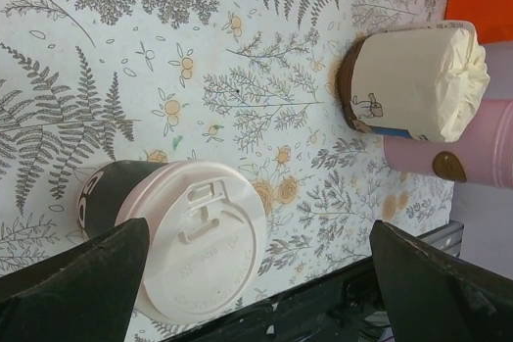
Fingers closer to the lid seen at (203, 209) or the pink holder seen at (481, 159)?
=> The lid is nearest.
